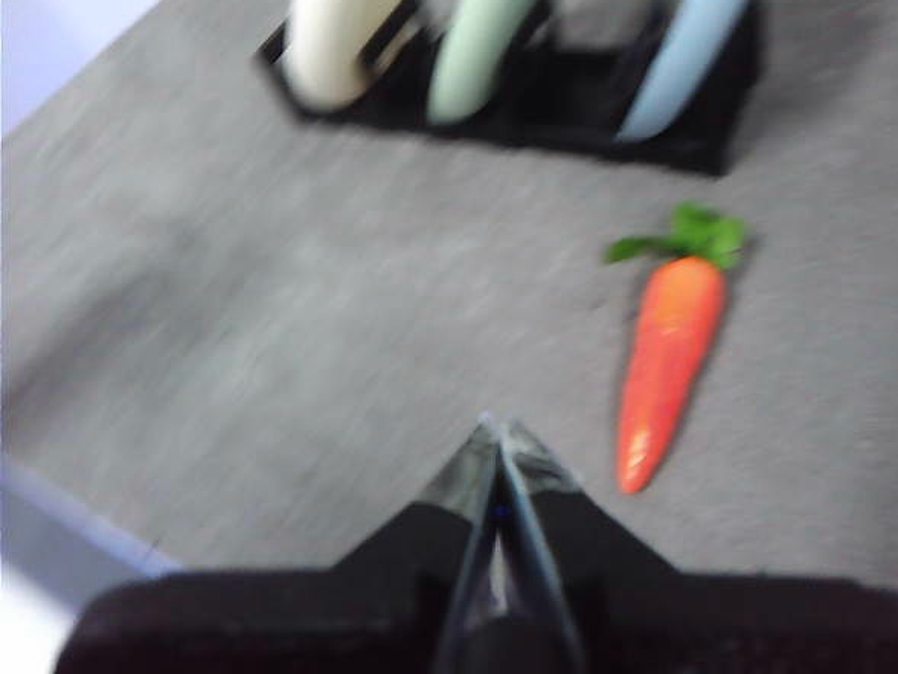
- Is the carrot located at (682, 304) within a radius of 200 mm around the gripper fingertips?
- No.
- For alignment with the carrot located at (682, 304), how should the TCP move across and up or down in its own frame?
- Right 104 mm, down 68 mm.
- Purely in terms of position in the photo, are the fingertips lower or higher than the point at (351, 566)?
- Higher.
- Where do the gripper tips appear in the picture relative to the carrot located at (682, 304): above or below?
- Below.
